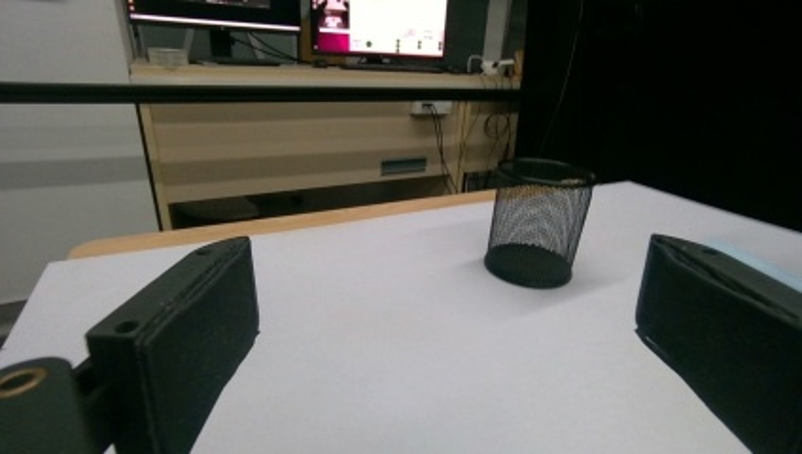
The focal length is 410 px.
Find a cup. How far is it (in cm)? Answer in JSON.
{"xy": [538, 222], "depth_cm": 34.3}
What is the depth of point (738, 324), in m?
0.07
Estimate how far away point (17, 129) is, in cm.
106.3
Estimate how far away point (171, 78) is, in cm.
116.9
